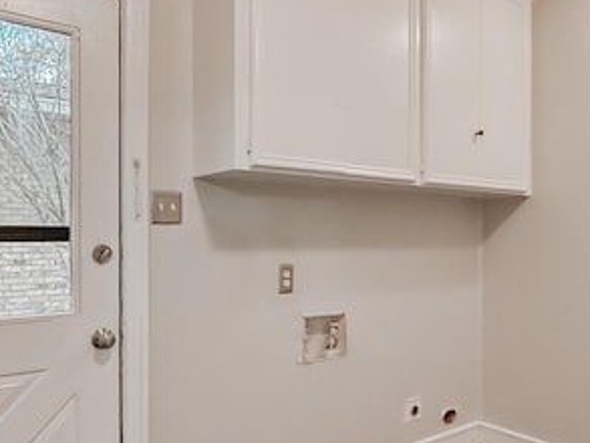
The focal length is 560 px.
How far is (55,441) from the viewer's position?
179cm

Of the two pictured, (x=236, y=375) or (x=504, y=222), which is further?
(x=504, y=222)

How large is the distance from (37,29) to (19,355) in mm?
1016

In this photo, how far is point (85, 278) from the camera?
6.10ft

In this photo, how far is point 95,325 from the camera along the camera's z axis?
1.87 metres

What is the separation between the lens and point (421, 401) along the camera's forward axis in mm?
2835

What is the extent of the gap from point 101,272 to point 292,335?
852 mm

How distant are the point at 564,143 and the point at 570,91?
253mm

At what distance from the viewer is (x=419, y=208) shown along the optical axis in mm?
2860

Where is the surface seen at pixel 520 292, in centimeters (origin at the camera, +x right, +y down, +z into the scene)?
(122, 39, 296)

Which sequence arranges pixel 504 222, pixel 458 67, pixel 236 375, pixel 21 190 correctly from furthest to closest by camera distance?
1. pixel 504 222
2. pixel 458 67
3. pixel 236 375
4. pixel 21 190

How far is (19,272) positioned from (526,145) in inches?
94.6

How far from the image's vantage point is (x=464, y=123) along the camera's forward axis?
2.57 metres

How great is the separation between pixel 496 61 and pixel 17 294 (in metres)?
2.32

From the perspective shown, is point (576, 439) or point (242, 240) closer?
point (242, 240)

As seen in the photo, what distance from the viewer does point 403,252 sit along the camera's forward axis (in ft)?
9.14

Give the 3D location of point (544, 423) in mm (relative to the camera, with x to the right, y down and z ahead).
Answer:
(1306, 1062, 2813)

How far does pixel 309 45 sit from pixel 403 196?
1003 millimetres

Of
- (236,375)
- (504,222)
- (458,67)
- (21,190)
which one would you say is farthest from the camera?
(504,222)

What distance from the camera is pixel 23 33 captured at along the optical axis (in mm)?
1801

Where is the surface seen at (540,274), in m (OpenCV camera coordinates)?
(1.28, 0.29, 2.87)

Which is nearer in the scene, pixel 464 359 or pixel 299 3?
pixel 299 3

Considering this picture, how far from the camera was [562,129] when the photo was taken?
2809 mm
